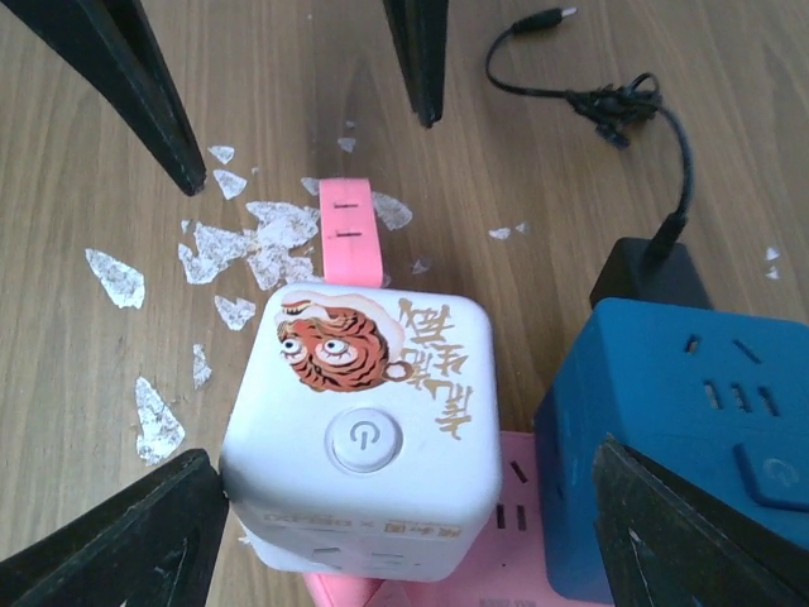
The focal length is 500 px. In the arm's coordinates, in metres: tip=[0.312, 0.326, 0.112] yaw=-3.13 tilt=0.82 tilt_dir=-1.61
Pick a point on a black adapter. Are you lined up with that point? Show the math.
Black adapter: at (633, 275)
Going straight down, the gripper lands at: (409, 475)
Error right in the picture ≈ 0.079 m
Error up in the picture ≈ 0.063 m
Picture right, in the arm's axes = (cos(yaw), sin(yaw)) = (cos(-3.13), sin(-3.13)) = (-1.000, -0.012)
Picture up, in the arm's axes = (-sin(yaw), cos(yaw)) = (0.012, -1.000)
Move = error right × picture right + error up × picture up = 0.079 × (-1.000, -0.012) + 0.063 × (0.012, -1.000) = (-0.078, -0.064) m
Goal = tip + move = (0.312, 0.326) + (-0.078, -0.064) = (0.234, 0.262) m
Distance to move = √((-0.078)² + (-0.064)²) = 0.101 m
Lined up (within 0.02 m)? 0.101 ≥ 0.02, so no
